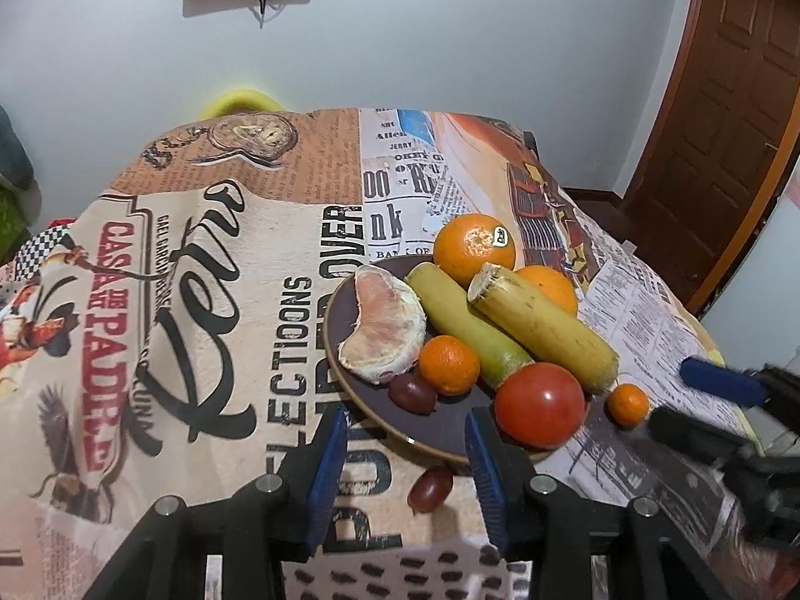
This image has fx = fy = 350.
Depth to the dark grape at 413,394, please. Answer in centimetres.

about 19.8 centimetres

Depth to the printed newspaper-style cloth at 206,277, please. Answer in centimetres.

about 24.9 centimetres

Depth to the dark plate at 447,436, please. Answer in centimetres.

about 18.9 centimetres

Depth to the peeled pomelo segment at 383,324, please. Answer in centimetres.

about 22.5 centimetres

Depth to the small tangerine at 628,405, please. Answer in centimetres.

about 21.9 centimetres

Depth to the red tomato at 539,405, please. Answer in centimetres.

about 16.9 centimetres

